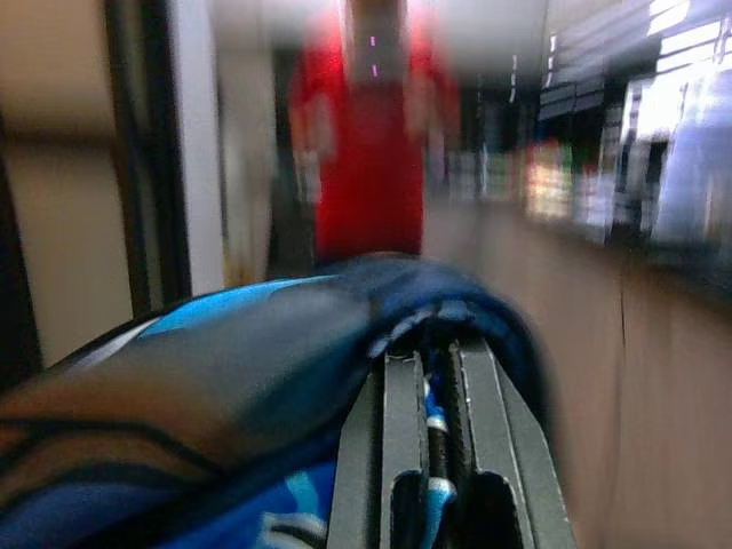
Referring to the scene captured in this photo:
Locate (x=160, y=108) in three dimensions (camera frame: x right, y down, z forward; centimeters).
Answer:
(-37.2, -29.6, 84.2)

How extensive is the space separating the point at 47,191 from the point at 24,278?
0.168 meters

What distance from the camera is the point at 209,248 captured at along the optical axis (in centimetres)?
108.6

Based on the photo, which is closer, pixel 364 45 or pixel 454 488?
pixel 454 488

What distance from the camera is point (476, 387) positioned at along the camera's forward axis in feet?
0.264

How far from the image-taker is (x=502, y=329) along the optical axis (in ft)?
0.327

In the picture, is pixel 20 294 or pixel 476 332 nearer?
pixel 476 332

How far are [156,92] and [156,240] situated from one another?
26.8cm

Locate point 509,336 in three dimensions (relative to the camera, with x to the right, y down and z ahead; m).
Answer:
(0.031, 0.014, 0.101)

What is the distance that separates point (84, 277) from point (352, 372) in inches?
35.36

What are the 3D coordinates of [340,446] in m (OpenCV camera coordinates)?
(-0.004, 0.028, 0.076)

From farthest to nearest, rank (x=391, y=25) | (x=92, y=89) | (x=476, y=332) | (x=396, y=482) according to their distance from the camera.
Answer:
(x=391, y=25)
(x=92, y=89)
(x=476, y=332)
(x=396, y=482)

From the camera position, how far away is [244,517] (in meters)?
0.082

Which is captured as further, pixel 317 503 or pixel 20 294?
pixel 20 294

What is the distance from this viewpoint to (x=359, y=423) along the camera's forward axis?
7.8 centimetres

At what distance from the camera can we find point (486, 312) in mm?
97

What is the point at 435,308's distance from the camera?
0.093 meters

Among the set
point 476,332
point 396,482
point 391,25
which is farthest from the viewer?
point 391,25

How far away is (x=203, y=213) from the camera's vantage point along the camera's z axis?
102.5cm

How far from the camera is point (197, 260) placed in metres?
1.014

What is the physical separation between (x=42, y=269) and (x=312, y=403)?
3.091ft

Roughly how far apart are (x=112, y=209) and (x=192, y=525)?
2.785 feet

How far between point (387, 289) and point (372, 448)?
0.114 ft
